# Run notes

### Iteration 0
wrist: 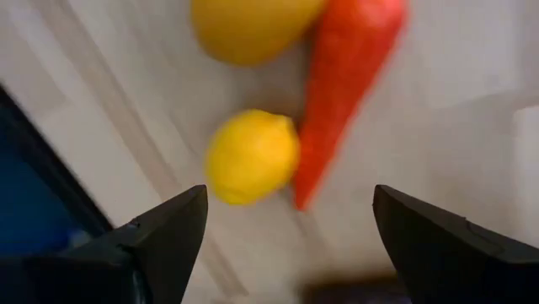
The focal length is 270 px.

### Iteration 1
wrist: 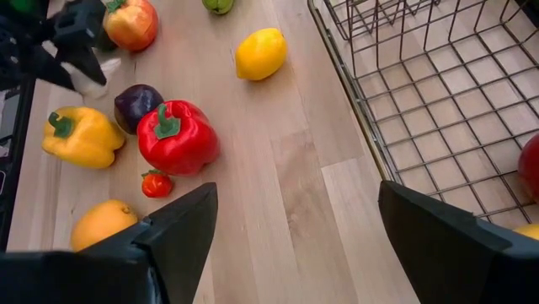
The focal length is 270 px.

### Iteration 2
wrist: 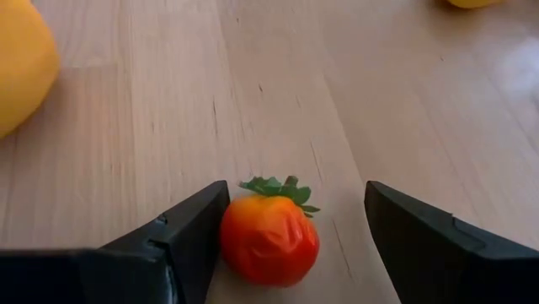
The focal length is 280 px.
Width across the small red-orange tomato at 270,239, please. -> 3 cm
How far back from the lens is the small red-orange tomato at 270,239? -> 8 cm
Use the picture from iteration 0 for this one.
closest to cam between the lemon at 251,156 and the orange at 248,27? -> The orange
